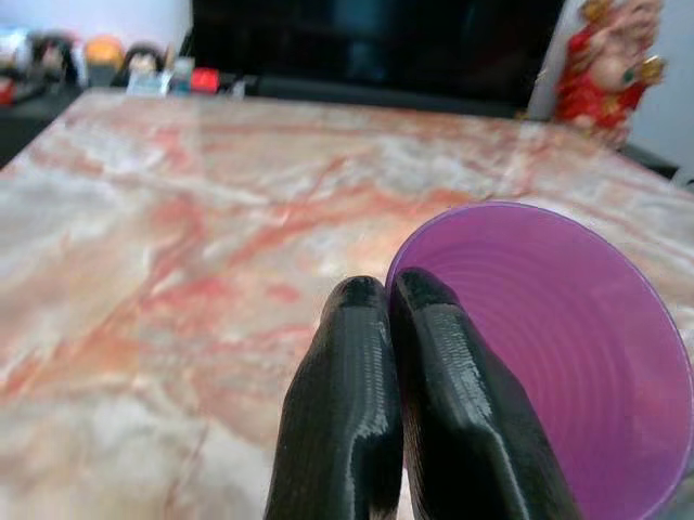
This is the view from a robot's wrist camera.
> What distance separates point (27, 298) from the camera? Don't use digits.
Eleven inches
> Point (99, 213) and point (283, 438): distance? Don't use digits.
Fifteen inches
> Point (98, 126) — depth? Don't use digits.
Twenty-two inches
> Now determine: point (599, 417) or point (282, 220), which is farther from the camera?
Point (282, 220)
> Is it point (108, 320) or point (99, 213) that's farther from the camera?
Point (99, 213)
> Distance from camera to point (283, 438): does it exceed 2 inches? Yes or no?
Yes
